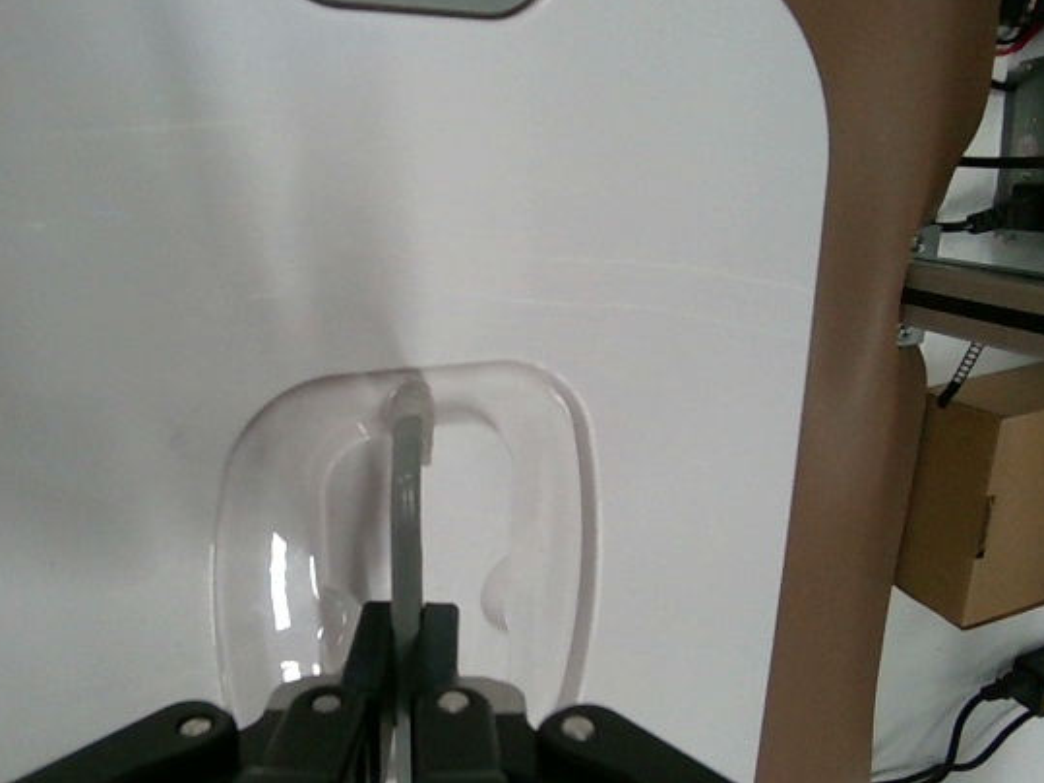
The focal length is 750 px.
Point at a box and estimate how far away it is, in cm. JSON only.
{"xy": [984, 545], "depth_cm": 52.0}
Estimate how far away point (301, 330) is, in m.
0.171
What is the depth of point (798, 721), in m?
0.595
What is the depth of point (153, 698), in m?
0.186
